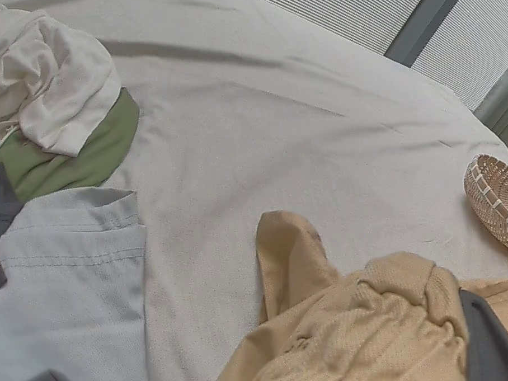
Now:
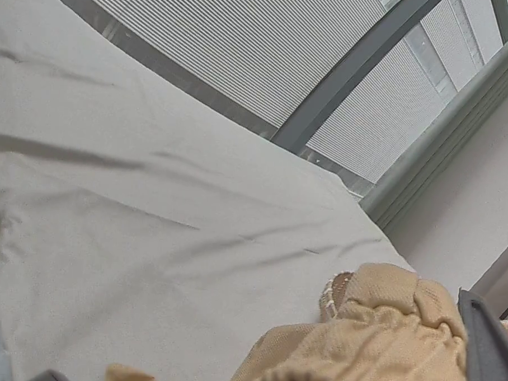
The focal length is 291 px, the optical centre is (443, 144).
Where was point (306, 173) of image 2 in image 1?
[422, 83]
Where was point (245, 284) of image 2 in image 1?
[394, 163]
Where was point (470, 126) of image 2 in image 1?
out of view
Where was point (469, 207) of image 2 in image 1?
out of view
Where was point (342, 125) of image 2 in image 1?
[451, 37]
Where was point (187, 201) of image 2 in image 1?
[328, 95]
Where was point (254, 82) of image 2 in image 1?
[361, 2]
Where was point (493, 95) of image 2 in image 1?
out of view
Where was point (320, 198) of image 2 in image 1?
[440, 104]
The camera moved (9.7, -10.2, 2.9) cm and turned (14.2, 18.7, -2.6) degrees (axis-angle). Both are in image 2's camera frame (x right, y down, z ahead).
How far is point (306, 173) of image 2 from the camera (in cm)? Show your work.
Same point in image 1: (422, 83)
Lens distortion: too large to triangulate
Depth ≈ 126.4 cm
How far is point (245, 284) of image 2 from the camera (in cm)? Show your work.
Same point in image 1: (394, 163)
Lens distortion: too large to triangulate
Depth ≈ 43.8 cm
